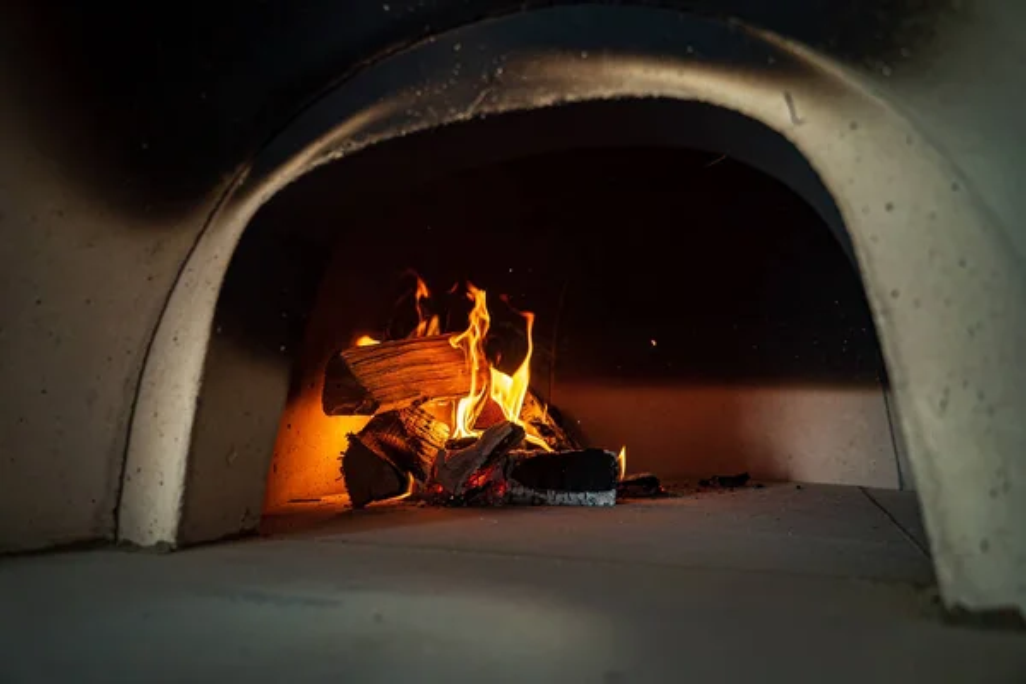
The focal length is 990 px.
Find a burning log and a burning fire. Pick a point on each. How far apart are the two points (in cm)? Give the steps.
Burning log: pixel (541, 481), depth ≈ 112.3 cm
Burning fire: pixel (481, 368), depth ≈ 127.4 cm
Gap in the image plane ≈ 14.4 cm
Depth gap = 127.4 − 112.3 = 15.1 cm
Distance = √(gap in the image plane² + depth gap²) = √(14.4² + 15.1²) = 20.9 cm
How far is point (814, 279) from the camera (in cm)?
129.4
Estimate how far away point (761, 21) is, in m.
0.734
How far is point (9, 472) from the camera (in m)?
0.806
